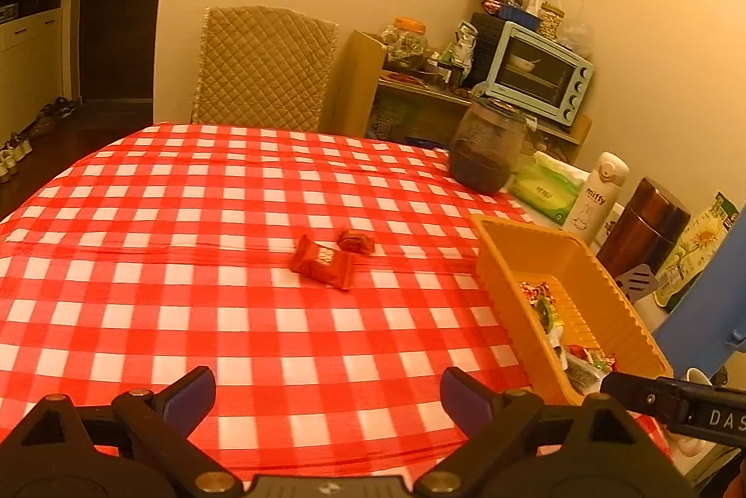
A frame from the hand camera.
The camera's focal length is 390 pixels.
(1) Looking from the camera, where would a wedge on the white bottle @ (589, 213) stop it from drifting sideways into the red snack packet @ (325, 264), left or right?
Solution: Left
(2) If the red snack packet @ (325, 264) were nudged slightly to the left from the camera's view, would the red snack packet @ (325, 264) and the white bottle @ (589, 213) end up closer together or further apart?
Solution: Further apart
